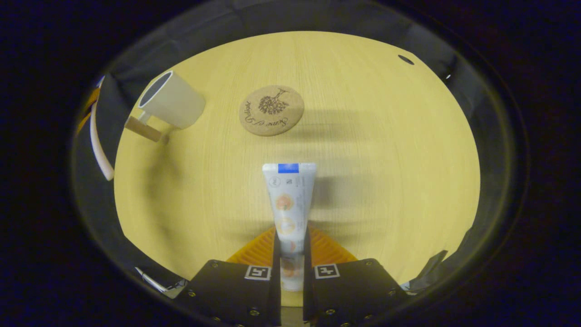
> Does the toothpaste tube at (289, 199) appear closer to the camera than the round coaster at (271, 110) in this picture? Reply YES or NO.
YES.
